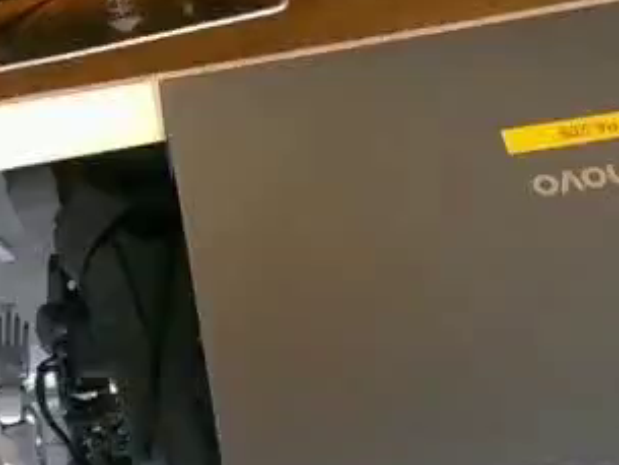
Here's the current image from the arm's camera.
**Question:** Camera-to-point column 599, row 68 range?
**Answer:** 42.4 centimeters

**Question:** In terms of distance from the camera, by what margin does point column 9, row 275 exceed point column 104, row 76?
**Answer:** 334.9 centimeters

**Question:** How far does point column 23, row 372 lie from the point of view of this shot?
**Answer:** 196.5 centimeters

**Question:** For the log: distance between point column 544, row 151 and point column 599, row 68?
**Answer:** 4.8 centimeters

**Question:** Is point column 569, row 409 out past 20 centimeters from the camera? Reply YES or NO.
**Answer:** YES

